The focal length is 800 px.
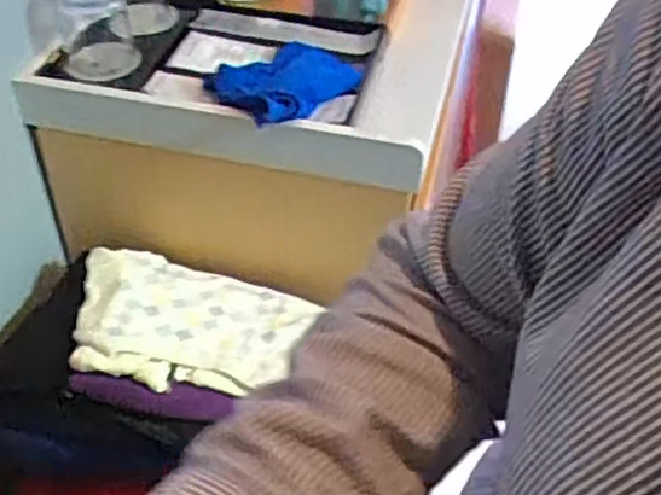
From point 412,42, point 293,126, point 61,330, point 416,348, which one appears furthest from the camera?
point 412,42

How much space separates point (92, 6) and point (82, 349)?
313 millimetres

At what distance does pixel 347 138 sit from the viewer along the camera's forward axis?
681 millimetres

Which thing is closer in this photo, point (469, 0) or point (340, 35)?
point (340, 35)

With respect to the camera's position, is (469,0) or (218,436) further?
(469,0)

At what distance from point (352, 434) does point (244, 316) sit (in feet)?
1.614

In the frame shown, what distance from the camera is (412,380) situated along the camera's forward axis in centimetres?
32.1

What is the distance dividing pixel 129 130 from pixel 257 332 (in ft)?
0.737

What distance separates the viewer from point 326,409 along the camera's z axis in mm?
296

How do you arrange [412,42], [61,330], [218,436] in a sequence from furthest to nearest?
[412,42]
[61,330]
[218,436]

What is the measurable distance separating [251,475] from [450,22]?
1.017 meters

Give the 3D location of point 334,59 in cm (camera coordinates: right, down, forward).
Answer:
(0.4, -18.5, 78.2)

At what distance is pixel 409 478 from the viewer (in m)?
0.313

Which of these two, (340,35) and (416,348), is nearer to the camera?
(416,348)

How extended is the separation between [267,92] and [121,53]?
0.171 meters

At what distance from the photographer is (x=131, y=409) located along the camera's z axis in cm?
71.5

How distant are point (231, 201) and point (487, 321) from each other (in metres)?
0.547

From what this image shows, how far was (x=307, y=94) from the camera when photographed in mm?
723

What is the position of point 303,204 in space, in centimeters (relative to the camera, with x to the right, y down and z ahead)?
(-2.9, -4.7, 87.7)

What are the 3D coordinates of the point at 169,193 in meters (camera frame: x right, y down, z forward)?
(-0.166, -0.056, 0.818)

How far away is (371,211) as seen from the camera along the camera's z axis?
0.911 m

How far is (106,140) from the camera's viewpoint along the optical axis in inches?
29.59

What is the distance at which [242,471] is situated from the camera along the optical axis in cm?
27.3
